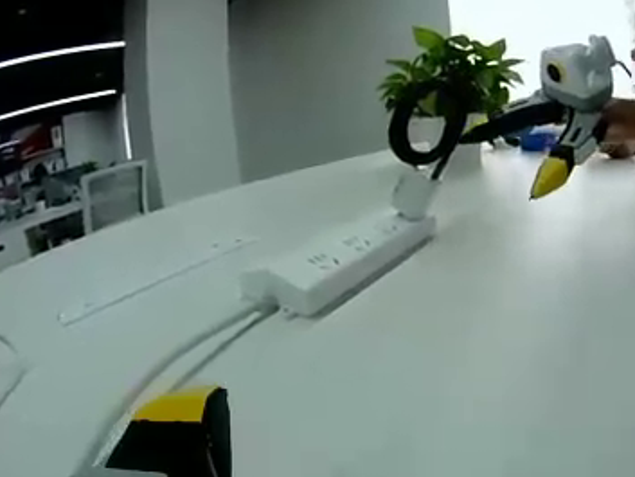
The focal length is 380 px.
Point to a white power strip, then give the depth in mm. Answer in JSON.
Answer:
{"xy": [342, 263], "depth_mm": 322}

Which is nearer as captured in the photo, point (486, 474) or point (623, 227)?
point (486, 474)

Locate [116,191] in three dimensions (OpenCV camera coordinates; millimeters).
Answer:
(-1169, -231, 1942)

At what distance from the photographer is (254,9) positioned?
362.8cm

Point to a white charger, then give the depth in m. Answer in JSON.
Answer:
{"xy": [416, 195], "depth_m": 0.387}

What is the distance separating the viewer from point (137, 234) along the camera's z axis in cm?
74.4

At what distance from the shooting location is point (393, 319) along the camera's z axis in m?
0.27

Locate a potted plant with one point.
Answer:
(452,78)

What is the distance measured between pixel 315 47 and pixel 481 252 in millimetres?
3209

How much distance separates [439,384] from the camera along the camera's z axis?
191mm

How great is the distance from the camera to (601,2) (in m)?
1.39

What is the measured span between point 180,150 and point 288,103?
1122mm

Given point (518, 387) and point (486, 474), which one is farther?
point (518, 387)

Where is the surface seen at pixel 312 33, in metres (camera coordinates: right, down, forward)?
(-0.146, -1.797, 3.067)

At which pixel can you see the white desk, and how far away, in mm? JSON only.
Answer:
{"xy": [526, 357], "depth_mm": 188}

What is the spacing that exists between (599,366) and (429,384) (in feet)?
0.32

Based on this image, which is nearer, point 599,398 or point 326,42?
point 599,398

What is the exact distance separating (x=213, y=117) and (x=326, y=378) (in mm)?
3630

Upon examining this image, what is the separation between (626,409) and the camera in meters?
0.12

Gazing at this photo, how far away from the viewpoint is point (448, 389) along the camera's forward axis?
18.4 cm

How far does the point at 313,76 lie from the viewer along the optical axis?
10.424 feet
